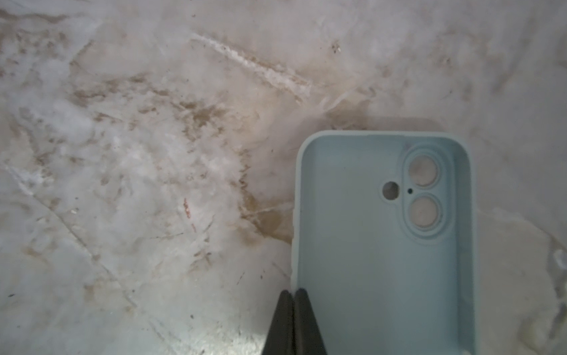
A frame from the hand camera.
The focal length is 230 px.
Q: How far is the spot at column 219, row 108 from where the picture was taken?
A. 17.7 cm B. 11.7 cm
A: B. 11.7 cm
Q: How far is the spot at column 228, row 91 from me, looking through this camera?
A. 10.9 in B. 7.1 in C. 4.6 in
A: C. 4.6 in
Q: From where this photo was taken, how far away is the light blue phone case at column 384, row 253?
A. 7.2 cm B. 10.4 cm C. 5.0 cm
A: B. 10.4 cm
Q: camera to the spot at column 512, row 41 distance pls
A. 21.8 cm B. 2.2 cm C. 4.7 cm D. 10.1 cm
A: D. 10.1 cm
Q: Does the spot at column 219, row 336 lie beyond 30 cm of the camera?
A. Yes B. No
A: B. No
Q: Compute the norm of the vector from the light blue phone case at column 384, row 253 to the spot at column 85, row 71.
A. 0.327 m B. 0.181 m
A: B. 0.181 m
